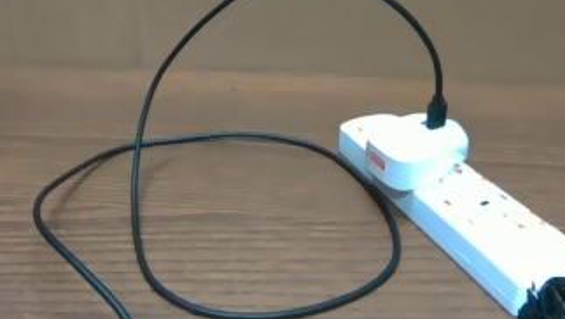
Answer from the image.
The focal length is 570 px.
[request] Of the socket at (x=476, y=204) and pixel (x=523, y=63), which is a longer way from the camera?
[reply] pixel (x=523, y=63)
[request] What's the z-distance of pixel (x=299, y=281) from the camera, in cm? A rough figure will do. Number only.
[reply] 36
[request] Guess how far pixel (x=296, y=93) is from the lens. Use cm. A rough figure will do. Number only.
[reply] 59
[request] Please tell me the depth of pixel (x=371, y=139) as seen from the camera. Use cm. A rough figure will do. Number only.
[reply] 41
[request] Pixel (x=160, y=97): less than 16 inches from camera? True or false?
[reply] false
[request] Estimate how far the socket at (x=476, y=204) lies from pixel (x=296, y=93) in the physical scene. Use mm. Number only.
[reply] 247
